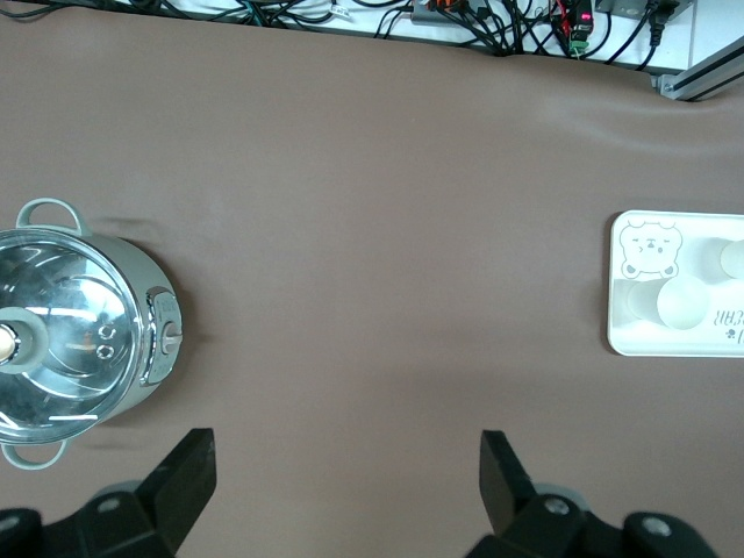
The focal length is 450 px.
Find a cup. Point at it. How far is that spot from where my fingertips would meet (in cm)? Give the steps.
Where the fingertips would meet: pixel (347, 454), depth: about 16.4 cm
Cup: pixel (675, 302), depth: about 59.4 cm
Ahead = object depth - fingertip depth = 59.4 - 16.4 = 43.0 cm
Right of the fingertips: about 41.0 cm
Down from the fingertips: about -3.7 cm
Straight-line distance = sqrt(ahead^2 + right^2 + down^2) = sqrt(43.0^2 + 41.0^2 + (-3.7)^2) = 59.5 cm
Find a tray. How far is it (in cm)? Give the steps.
Pixel: (657, 247)
Opposite edges: (675, 213), (675, 356)
Apparent span = 356 - 213 = 143 px
Physical span: about 22.0 cm
Distance from the camera = focal length * physical span / apparent span = 450 * 22.0 / 143 = 69.2 cm
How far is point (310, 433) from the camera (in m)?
0.65
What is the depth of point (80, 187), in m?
0.63
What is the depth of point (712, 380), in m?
0.70
